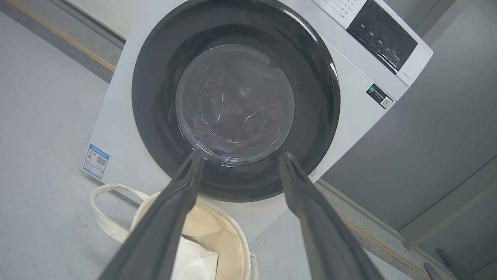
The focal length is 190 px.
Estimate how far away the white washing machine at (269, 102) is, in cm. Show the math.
Actual span ≈ 61.6 cm
Edge pixels: (125, 43), (359, 139)
Span in the image = √((359 − 125)² + (139 − 43)²) = 253 px
Depth = focal length × actual span ÷ span in the image = 190 × 61.6 ÷ 253 = 46.3 cm
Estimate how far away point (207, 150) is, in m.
0.54
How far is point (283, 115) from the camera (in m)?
0.47
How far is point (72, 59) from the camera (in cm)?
116.5
